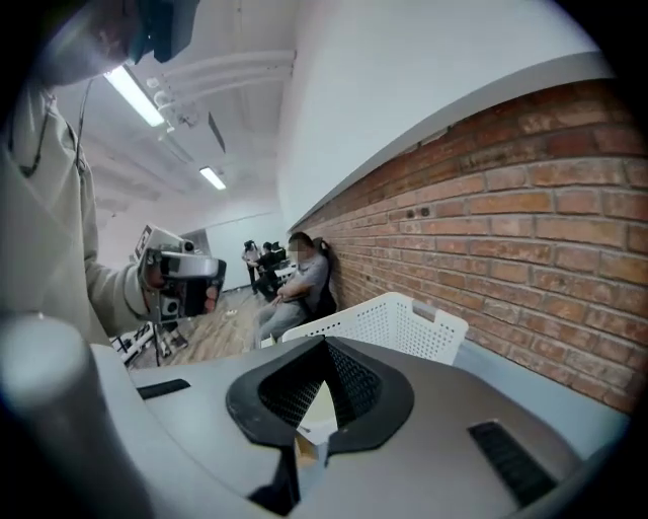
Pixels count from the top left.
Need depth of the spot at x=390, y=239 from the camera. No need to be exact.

69 centimetres, roughly.

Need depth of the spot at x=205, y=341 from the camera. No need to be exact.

187 centimetres, roughly.

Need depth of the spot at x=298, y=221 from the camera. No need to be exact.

228 centimetres, roughly.

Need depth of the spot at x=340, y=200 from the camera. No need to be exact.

107 centimetres, roughly.

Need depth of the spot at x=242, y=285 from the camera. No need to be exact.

429 centimetres, roughly.

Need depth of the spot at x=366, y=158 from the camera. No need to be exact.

50 centimetres, roughly.

